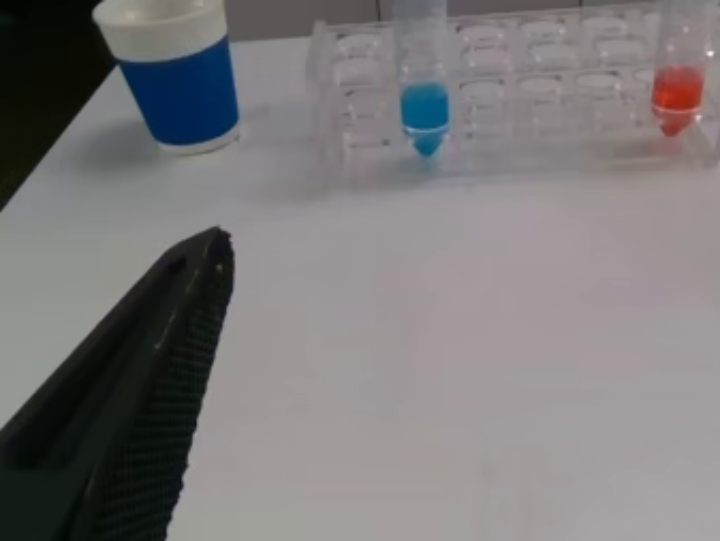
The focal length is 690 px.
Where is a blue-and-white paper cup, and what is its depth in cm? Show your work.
Location: (165, 24)
Opposite edges: (124, 74), (230, 61)
Apparent size = √((230 - 124)² + (74 - 61)²) = 107 px
Real size ≈ 6.4 cm
Distance from the camera = focal length × real size / apparent size = 690 × 6.4 / 107 = 41.3 cm
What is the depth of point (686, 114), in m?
0.398
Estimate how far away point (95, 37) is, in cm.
280.6
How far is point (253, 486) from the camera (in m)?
0.262
